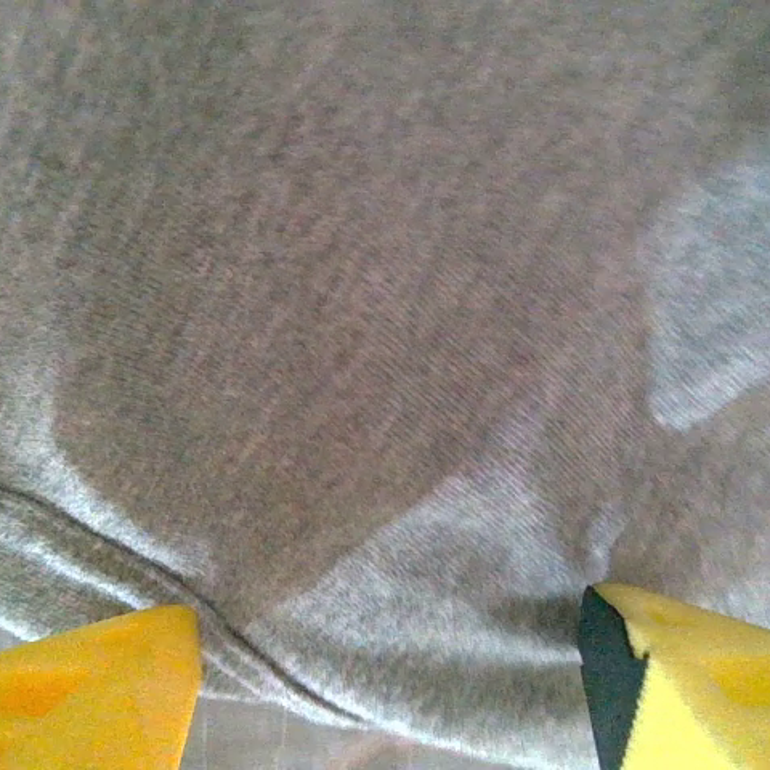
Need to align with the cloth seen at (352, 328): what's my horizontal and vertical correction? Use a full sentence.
Getting the TCP in line with the cloth takes 0.5 cm to the left and 4.1 cm up.
